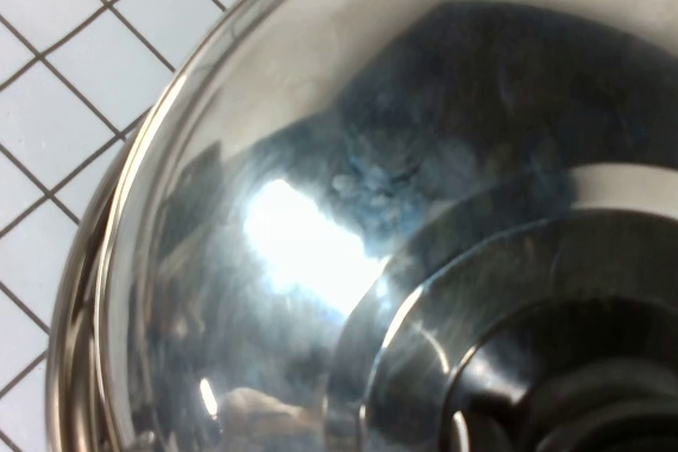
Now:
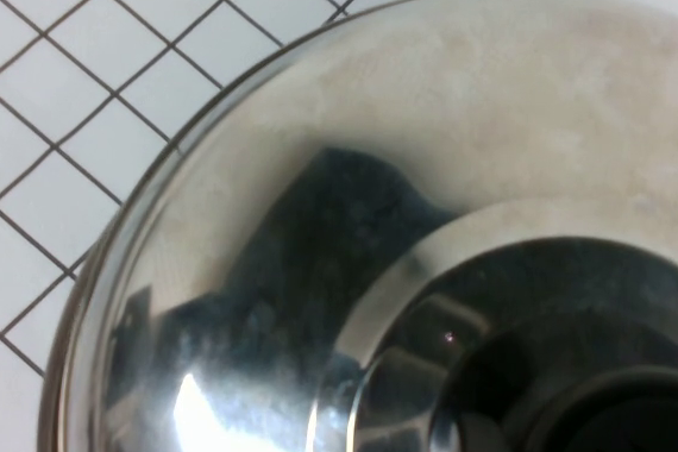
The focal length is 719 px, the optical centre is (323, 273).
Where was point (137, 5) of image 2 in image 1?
out of view
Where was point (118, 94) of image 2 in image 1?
[113, 6]
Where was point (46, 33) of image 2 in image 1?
out of view
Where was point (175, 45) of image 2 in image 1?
out of view
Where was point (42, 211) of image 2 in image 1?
[24, 125]
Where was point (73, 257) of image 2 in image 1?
[56, 178]
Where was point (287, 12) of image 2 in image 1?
out of view
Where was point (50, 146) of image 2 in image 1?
[36, 56]
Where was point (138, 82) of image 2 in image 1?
out of view
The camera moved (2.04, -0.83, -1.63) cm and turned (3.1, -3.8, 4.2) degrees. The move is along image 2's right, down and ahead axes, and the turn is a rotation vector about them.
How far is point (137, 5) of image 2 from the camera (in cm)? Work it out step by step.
Match in image 1: out of view, so can't triangulate
Depth by eye ~ 37.5 cm
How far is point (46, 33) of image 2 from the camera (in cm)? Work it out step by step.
Match in image 1: out of view, so can't triangulate
Depth by eye ~ 36.4 cm
